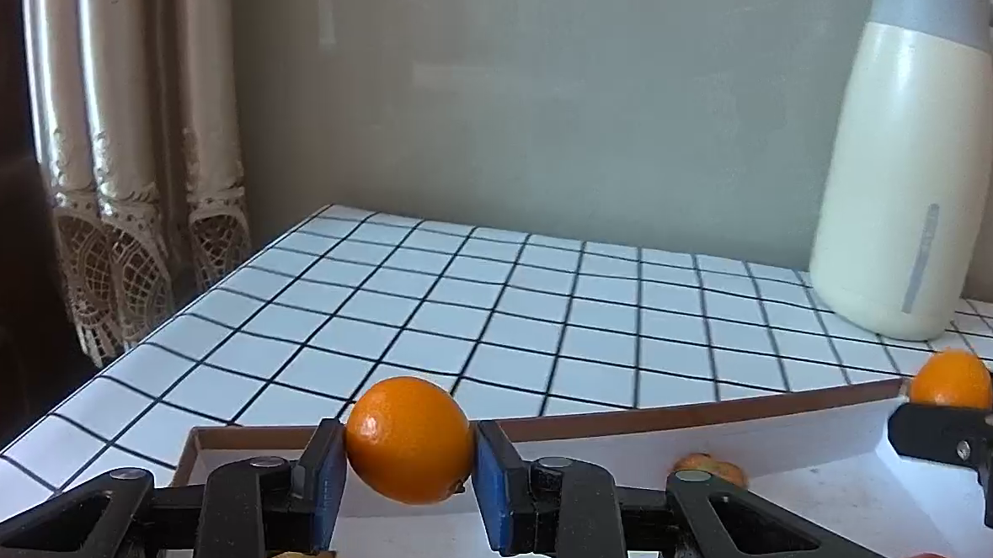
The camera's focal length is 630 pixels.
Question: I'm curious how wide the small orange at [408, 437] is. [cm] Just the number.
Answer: 3.2

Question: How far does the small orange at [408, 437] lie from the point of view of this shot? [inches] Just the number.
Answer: 5.4

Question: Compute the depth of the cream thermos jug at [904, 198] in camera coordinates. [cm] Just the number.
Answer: 32.6

